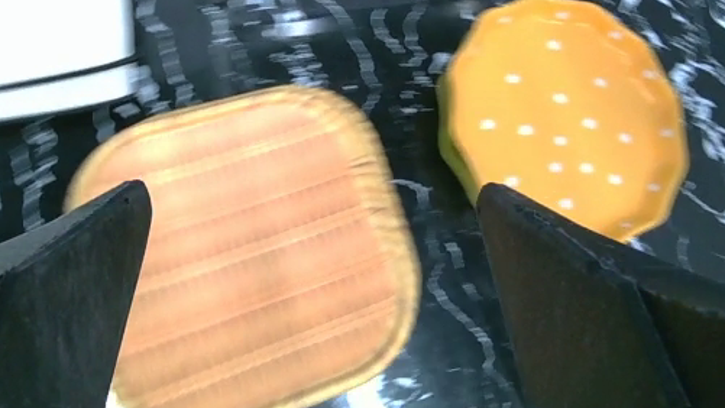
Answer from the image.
Seen from the wrist camera, the orange plate at (560, 104) is offset from the fingertips by 180 mm to the right.
From the fingertips, the distance to the smaller wicker plate at (277, 295) comes to 235 mm.
Measured along the approach axis, the fingertips are short of the orange plate at (560, 104) by 212 mm.
